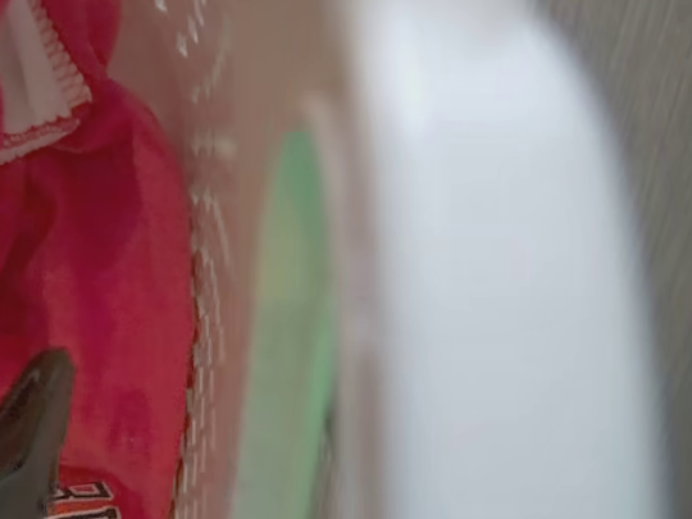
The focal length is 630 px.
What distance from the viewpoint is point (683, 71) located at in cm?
19.3

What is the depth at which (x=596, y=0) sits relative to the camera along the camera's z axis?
0.18 metres

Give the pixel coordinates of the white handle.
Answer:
(499, 315)

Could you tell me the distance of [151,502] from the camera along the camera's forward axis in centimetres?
14.6

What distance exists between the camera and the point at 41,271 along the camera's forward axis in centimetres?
13.5

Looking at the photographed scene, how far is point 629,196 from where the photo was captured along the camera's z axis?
0.20 metres

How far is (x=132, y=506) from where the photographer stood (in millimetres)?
146
